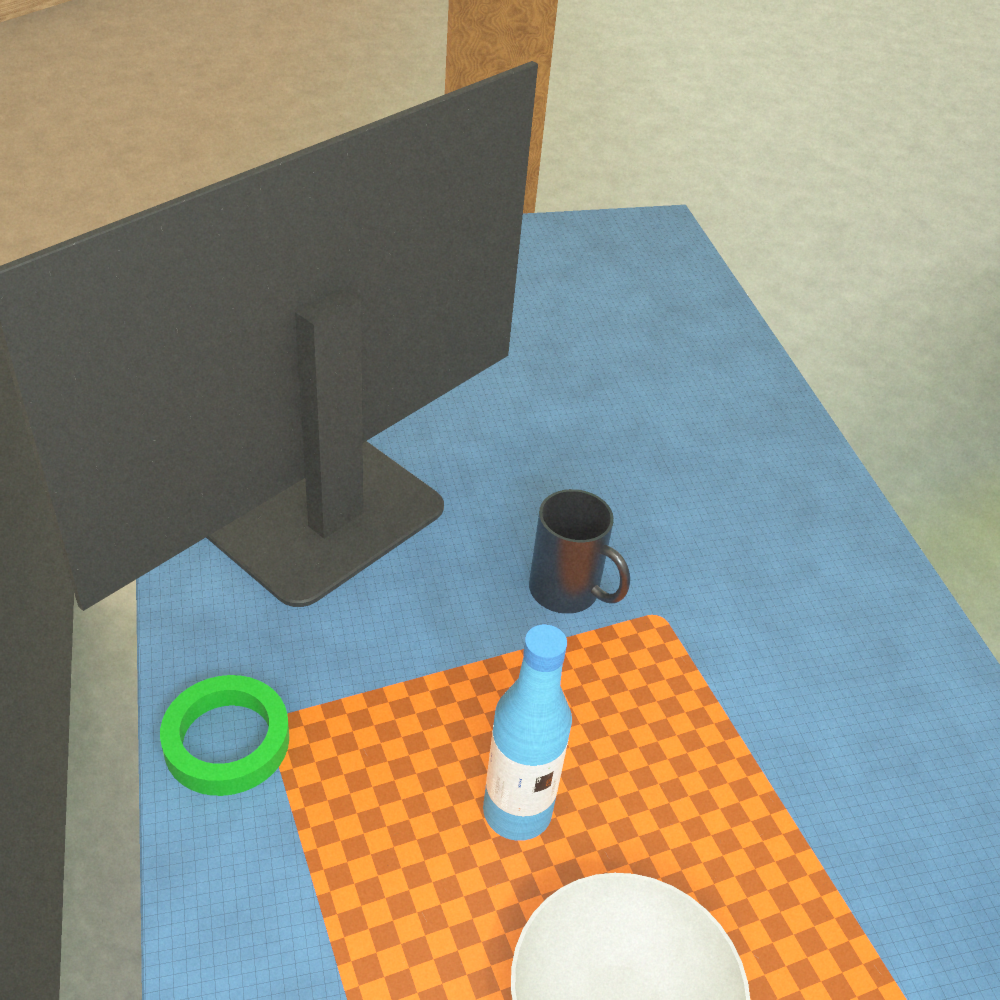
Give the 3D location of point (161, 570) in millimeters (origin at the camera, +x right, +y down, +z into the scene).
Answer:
(-341, 71, 1120)

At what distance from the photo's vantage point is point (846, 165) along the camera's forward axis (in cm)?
331.3

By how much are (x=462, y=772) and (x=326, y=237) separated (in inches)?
18.95

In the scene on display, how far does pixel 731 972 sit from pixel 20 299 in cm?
70.3

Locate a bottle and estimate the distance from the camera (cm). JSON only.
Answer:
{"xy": [529, 741], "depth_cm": 83.7}

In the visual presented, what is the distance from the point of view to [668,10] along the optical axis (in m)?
4.092

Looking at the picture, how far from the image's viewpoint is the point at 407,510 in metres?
1.194

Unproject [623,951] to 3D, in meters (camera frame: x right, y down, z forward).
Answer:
(0.097, 0.353, 0.869)

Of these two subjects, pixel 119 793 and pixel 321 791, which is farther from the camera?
pixel 119 793

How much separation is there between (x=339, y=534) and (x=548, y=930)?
474 mm

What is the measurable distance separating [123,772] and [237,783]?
84.8 cm

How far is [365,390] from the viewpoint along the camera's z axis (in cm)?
111.9

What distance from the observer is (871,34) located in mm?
4077

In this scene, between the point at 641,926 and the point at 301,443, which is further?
the point at 301,443

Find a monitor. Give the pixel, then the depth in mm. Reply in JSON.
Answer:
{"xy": [272, 347], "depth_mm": 982}

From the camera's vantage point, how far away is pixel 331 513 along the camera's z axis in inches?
44.91

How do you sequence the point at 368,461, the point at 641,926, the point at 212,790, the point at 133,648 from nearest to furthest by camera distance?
the point at 641,926 < the point at 212,790 < the point at 368,461 < the point at 133,648

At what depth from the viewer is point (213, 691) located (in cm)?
99.1

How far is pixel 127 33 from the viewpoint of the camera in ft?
11.766
